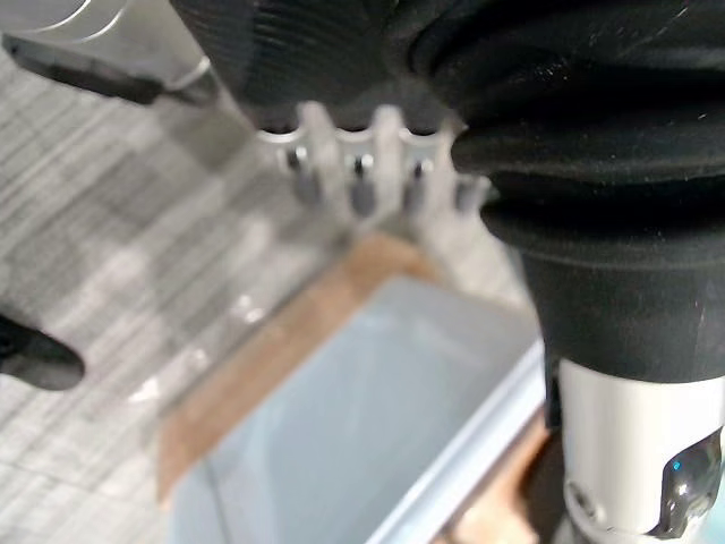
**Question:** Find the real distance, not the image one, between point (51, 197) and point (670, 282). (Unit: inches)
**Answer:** Roughly 25.4 inches

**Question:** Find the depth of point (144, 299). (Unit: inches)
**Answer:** Roughly 21.5 inches

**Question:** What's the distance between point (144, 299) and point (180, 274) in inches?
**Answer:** Roughly 2.6 inches

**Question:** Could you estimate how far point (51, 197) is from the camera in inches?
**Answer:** Roughly 18.3 inches

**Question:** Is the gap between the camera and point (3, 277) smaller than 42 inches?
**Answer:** Yes

